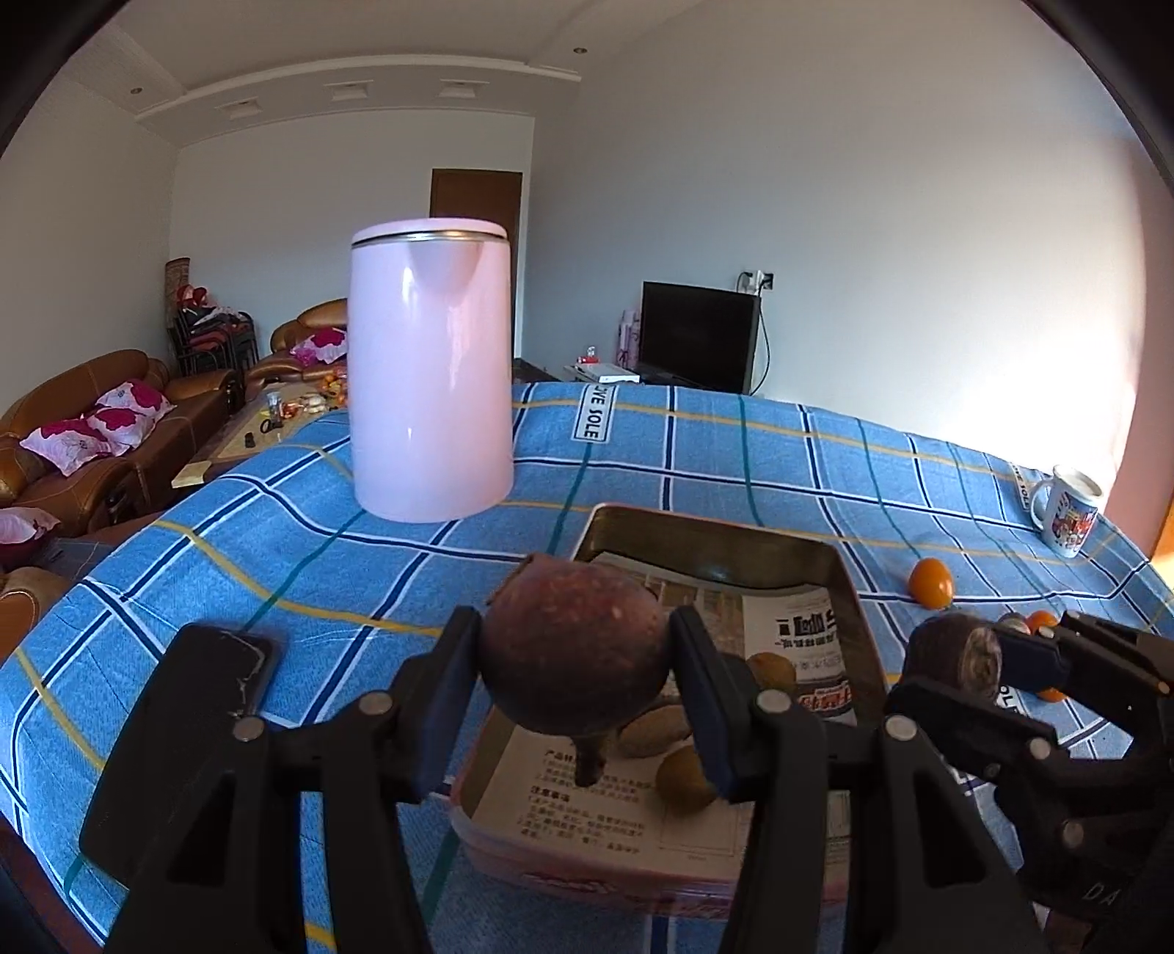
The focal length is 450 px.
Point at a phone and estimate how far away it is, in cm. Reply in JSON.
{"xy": [210, 680], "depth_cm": 15.2}
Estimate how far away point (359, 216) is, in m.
3.075
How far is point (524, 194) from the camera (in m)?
3.676
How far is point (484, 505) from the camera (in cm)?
34.3
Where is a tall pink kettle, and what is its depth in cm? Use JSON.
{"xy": [430, 282], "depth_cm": 25.0}
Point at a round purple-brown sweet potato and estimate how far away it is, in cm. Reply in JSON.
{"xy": [572, 647], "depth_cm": 9.4}
